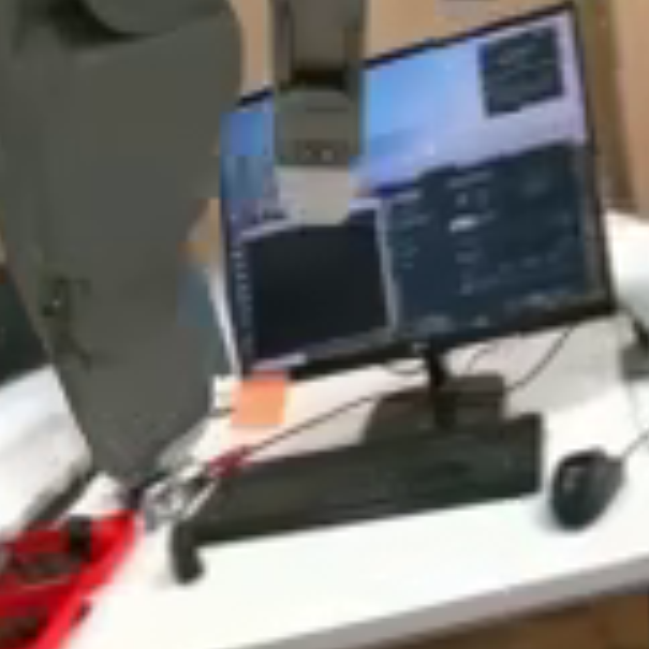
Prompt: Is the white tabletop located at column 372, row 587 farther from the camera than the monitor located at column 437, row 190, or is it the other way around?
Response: The monitor.

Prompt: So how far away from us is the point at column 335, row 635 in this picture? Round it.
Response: Approximately 69 cm.

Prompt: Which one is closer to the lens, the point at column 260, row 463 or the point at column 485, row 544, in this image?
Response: The point at column 485, row 544.

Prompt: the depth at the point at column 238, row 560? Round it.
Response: Approximately 86 cm.

